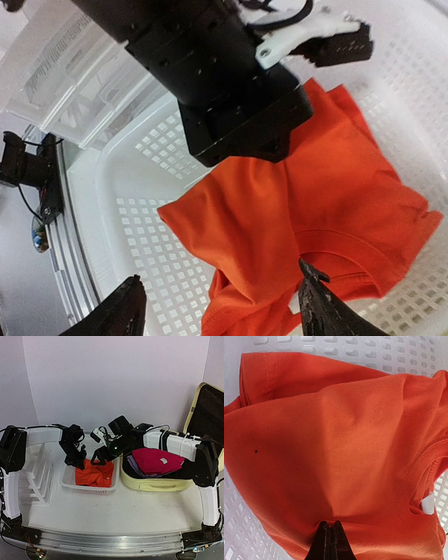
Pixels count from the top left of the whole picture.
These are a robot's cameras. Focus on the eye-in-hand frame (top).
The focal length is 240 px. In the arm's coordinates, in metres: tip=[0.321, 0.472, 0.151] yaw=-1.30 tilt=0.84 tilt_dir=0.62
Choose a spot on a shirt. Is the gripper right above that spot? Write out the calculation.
Shirt: at (328, 203)
Going straight down, the gripper lands at: (261, 268)
Gap right in the image ≈ 0.056 m
Gap up in the image ≈ 0.049 m
Image right, in the arm's axes = (cos(yaw), sin(yaw)) = (cos(-1.30), sin(-1.30)) = (0.267, -0.964)
Image up, in the arm's axes = (-sin(yaw), cos(yaw)) = (0.964, 0.267)
Move = gap right × image right + gap up × image up = 0.056 × (0.267, -0.964) + 0.049 × (0.964, 0.267) = (0.062, -0.041) m
New position = tip + move = (0.321, 0.472) + (0.062, -0.041) = (0.383, 0.431) m
Distance to move = √(0.062² + (-0.041)²) = 0.074 m
Lined up (within 0.02 m)? 0.074 ≥ 0.02, so no
